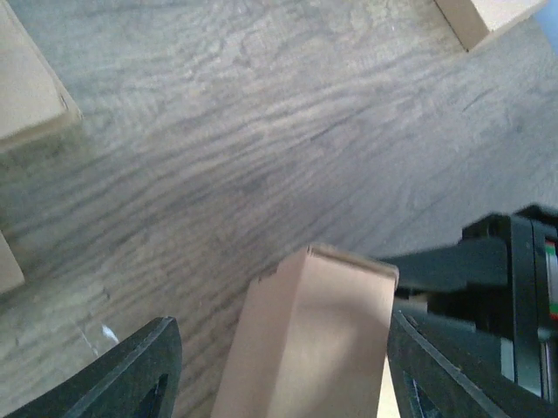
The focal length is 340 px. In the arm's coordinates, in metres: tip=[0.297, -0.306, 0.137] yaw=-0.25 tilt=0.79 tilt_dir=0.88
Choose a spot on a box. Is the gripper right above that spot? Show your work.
Box: at (307, 356)
Spot straight below the gripper: (274, 334)
Gap right in the image ≈ 0.008 m
Gap up in the image ≈ -0.006 m
Image right, in the arm's axes = (cos(yaw), sin(yaw)) = (cos(-0.25), sin(-0.25)) = (0.969, -0.247)
Image up, in the arm's axes = (-sin(yaw), cos(yaw)) = (0.247, 0.969)
Move = gap right × image right + gap up × image up = 0.008 × (0.969, -0.247) + (-0.006) × (0.247, 0.969) = (0.006, -0.008) m
Target = tip + move = (0.297, -0.306) + (0.006, -0.008) = (0.303, -0.314) m
Length of the move = √(0.006² + (-0.008)²) = 0.010 m
Lined up (within 0.02 m)? 0.010 < 0.02, so yes
